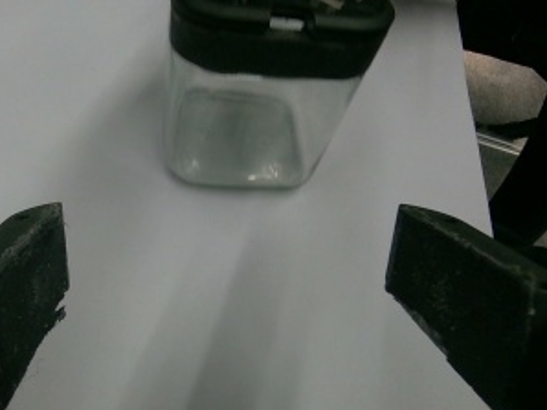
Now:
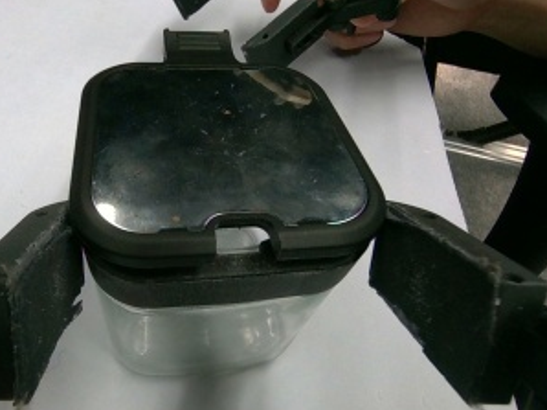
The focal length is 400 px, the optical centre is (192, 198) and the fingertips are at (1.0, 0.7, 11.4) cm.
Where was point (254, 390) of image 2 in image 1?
[278, 212]
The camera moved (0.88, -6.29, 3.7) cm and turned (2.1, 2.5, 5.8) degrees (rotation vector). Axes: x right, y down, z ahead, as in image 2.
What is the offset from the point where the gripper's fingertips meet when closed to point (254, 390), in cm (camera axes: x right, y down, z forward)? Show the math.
In image 1: (278, 212)
Lens distortion: small
Without the rotation = (278, 212) rotated by (-2.1, -2.5, -5.8) degrees = (262, 219)
Disparity in y = 219 - 390 = -171 px
Pixels from centre = 219 - 198 = 21 px
Depth = (focal length · move down - pixels from centre · move ahead) / disparity = (400 · (-6.29) - 21 · 3.7) / (-171) = (-2516 - 77.7) / (-171) = -2593.7 / (-171) = 15.2 cm
Right of the camera = (x - centre x) · depth / focal length = (254 - 192) · 15.2 / 400 = 2.4 cm
Down from the camera = (y - centre y) · depth / focal length = (390 - 198) · 15.2 / 400 = 7.3 cm
From the fingertips = (right, down, depth) - fingertips = (2.4, 7.3, 15.2) - (1.0, 0.7, 11.4) = (1.4, 6.6, 3.8) cm
Between the fingers? no
